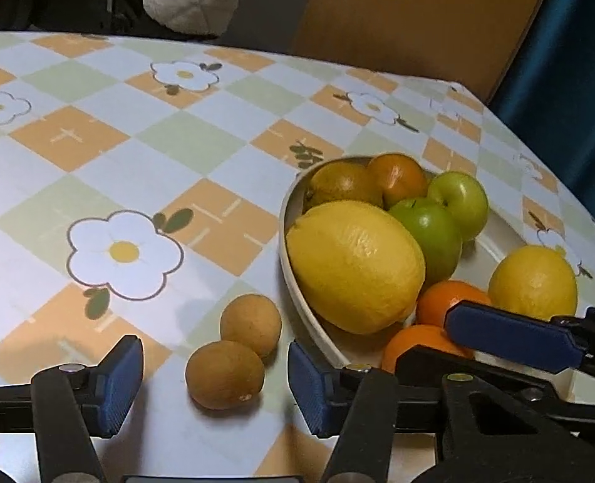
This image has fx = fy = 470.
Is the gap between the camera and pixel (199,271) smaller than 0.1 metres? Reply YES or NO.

NO

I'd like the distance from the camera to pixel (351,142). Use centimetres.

around 36.3 centimetres

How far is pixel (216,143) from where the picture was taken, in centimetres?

around 29.9 centimetres

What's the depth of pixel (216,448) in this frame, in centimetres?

around 16.2 centimetres

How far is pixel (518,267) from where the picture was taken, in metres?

around 0.236 metres

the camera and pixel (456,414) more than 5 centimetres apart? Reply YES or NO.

YES

